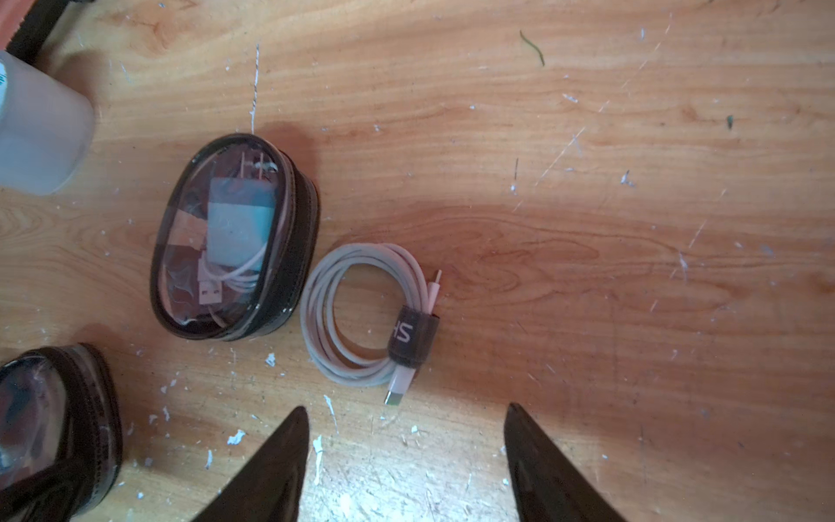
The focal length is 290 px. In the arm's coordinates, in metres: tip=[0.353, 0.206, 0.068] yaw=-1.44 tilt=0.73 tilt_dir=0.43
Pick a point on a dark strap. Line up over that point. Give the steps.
Dark strap: pixel (409, 333)
Spot straight below the gripper: (437, 388)
Error right in the picture ≈ -0.009 m
Error up in the picture ≈ 0.024 m
Picture right, in the arm's axes = (cos(yaw), sin(yaw)) = (cos(-1.44), sin(-1.44)) = (0.130, -0.991)
Picture up, in the arm's axes = (-sin(yaw), cos(yaw)) = (0.991, 0.130)
Move = error right × picture right + error up × picture up = -0.009 × (0.130, -0.991) + 0.024 × (0.991, 0.130) = (0.023, 0.012) m
Target = tip + move = (0.353, 0.206) + (0.023, 0.012) = (0.376, 0.218) m
Distance to move = √(0.023² + 0.012²) = 0.026 m
Lined up to begin with (within 0.02 m)? 0.026 ≥ 0.02, so no
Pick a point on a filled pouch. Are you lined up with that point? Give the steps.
Filled pouch: pixel (235, 234)
Spot straight below the gripper: (437, 388)
Error right in the picture ≈ -0.104 m
Error up in the picture ≈ 0.072 m
Picture right, in the arm's axes = (cos(yaw), sin(yaw)) = (cos(-1.44), sin(-1.44)) = (0.130, -0.991)
Picture up, in the arm's axes = (-sin(yaw), cos(yaw)) = (0.991, 0.130)
Move = error right × picture right + error up × picture up = -0.104 × (0.130, -0.991) + 0.072 × (0.991, 0.130) = (0.058, 0.112) m
Target = tip + move = (0.353, 0.206) + (0.058, 0.112) = (0.411, 0.318) m
Distance to move = √(0.058² + 0.112²) = 0.126 m
Lined up (within 0.02 m)? 0.126 ≥ 0.02, so no
